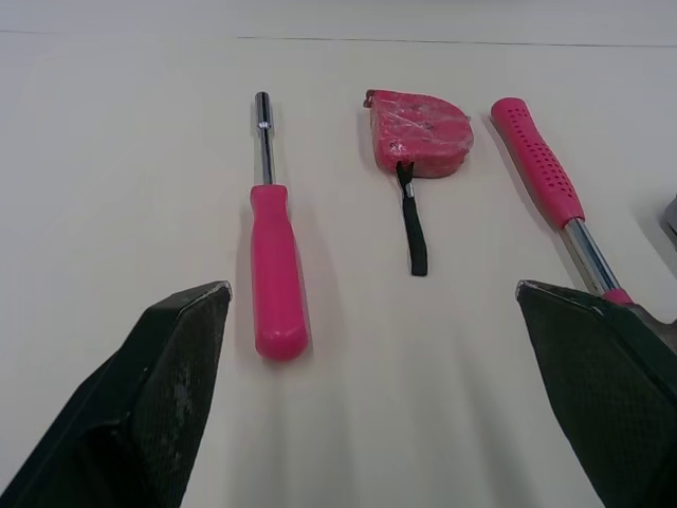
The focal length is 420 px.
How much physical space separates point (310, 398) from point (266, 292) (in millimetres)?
45

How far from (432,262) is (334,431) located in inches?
3.56

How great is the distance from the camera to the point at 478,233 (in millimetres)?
215

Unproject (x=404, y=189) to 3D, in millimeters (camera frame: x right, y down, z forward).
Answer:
(35, -35, 225)

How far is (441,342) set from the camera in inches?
7.04

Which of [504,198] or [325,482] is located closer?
[325,482]

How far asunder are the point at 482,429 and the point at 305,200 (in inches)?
5.22

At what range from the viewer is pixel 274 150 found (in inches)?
9.22

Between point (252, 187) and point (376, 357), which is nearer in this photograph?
point (376, 357)

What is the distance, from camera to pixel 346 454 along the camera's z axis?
0.497ft

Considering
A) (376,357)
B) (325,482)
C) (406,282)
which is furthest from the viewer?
(406,282)

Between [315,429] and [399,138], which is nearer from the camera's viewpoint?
[315,429]

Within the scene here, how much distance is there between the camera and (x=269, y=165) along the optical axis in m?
0.220

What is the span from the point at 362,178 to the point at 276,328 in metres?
0.108

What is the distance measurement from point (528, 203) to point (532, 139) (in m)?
0.045

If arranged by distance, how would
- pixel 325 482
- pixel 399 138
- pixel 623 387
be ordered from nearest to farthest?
pixel 623 387 < pixel 325 482 < pixel 399 138

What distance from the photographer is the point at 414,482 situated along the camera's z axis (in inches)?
5.83

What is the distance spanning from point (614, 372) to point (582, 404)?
0.012 metres

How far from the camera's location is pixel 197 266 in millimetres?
187

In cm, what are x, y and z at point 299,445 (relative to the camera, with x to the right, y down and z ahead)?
(-1.5, 7.0, 15.2)

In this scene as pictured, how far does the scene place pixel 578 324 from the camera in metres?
0.078

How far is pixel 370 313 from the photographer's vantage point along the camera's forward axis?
0.184 meters

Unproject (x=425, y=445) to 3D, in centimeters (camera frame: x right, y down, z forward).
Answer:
(3.2, 7.1, 15.5)
